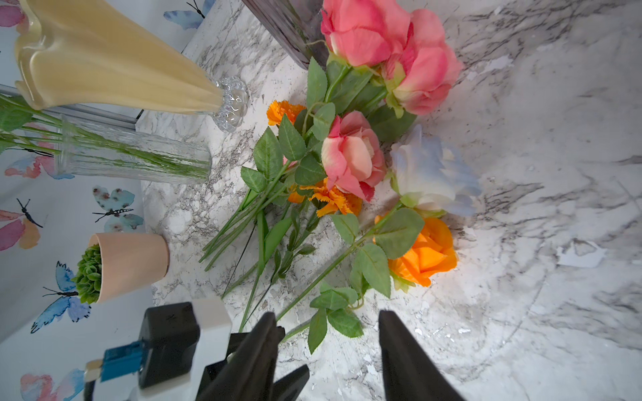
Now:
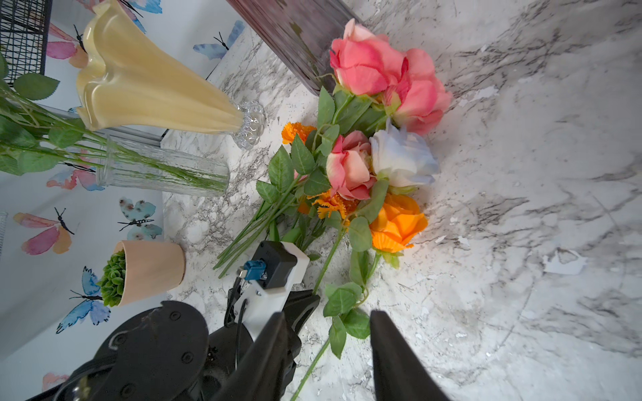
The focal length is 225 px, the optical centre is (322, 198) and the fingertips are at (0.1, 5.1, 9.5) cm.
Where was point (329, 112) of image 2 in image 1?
[320, 88]
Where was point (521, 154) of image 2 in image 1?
[537, 134]
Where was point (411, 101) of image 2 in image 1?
[416, 73]
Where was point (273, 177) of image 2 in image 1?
[260, 163]
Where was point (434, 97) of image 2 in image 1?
[444, 68]
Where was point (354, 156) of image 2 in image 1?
[356, 144]
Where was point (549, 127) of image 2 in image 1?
[570, 103]
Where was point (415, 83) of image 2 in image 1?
[422, 51]
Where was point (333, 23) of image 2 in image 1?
out of view
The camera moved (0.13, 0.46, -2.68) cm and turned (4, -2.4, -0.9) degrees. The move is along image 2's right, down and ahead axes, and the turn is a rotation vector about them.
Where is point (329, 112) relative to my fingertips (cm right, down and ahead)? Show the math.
In image 1: (320, 88)
Lens distortion: small
Without the rotation = (320, 88) rotated by (-4, 2.4, 0.9) degrees = (331, 107)
Disparity in y = 107 - 112 = -5 px, too small to triangulate
Depth ≈ 26.8 cm
Right of the camera ≈ 0.8 cm
Down from the camera ≈ -9.6 cm
Offset = (right, down, depth) - fingertips = (0.8, -9.6, 26.8) - (0.1, 5.1, 9.5) = (0.7, -14.7, 17.3) cm
Between the fingers? no
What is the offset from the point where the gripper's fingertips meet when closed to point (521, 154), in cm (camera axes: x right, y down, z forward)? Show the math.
In image 1: (537, 134)
Lens distortion: small
Without the rotation = (537, 134) rotated by (-4, 2.4, 0.9) degrees = (553, 152)
Disparity in x = 553 - 521 = 32 px
Pixels from centre = 553 - 322 = 231 px
Depth = (focal length · move right - pixels from centre · move ahead) / disparity = (225 · 0.13 - 231 · (-2.68)) / 32 = (29.25 - (-619.08)) / 32 = 648.33 / 32 = 20.3 cm
Right of the camera ≈ 18.0 cm
Down from the camera ≈ -3.7 cm
Offset = (right, down, depth) - fingertips = (18.0, -3.7, 20.3) - (0.1, 5.1, 9.5) = (17.9, -8.8, 10.8) cm
Between the fingers? no
